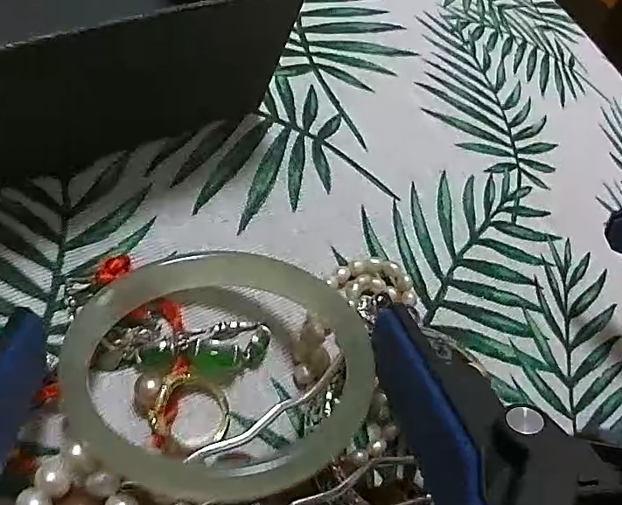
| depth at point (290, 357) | 152 millimetres |
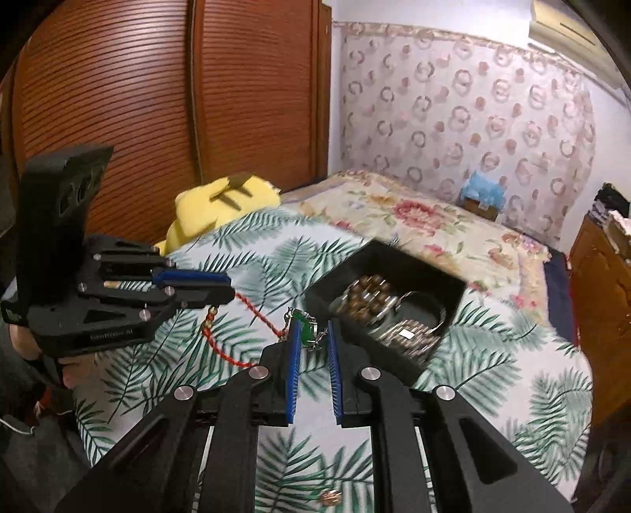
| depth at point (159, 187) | 730 millimetres |
